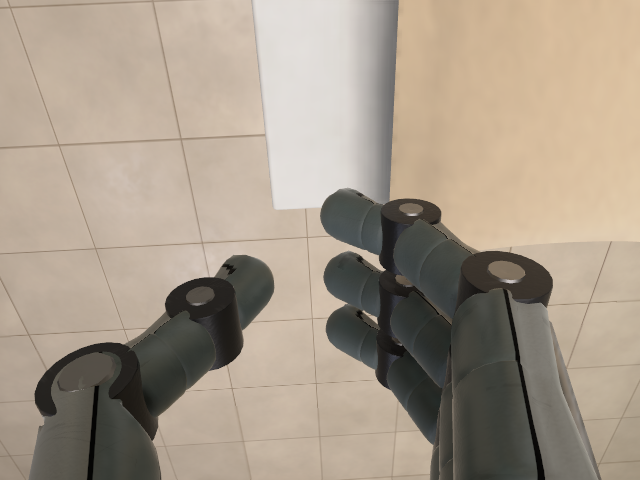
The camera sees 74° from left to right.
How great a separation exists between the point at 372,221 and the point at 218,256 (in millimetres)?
1176

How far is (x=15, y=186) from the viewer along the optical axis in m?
1.100

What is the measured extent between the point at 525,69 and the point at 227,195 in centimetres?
104.1

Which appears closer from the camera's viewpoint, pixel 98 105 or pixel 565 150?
pixel 565 150

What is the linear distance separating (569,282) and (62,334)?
5.286ft

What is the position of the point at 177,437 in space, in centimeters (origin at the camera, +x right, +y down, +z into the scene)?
(-54.6, 75.7, 163.0)

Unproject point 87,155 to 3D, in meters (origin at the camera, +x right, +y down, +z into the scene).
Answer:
(-0.584, -0.212, 1.068)

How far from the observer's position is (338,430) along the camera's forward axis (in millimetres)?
1650

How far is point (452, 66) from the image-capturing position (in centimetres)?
15.2

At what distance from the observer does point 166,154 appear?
3.526ft

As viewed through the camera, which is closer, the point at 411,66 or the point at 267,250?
the point at 411,66

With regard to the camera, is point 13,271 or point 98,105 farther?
point 13,271

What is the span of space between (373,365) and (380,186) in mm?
104

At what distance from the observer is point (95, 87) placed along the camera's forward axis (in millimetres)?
988

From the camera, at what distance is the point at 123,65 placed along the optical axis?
0.967 metres

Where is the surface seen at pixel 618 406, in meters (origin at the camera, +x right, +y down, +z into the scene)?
(1.158, 0.646, 1.648)

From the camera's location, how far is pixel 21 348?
4.509ft

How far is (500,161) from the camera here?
168 millimetres

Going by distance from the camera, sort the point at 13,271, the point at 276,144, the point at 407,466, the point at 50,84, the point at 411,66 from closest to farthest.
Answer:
the point at 411,66 → the point at 276,144 → the point at 50,84 → the point at 13,271 → the point at 407,466

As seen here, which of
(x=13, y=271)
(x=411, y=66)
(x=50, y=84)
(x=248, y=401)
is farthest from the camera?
(x=248, y=401)

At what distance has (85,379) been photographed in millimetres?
78

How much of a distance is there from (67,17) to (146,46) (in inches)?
6.55

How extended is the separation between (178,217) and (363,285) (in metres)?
1.130
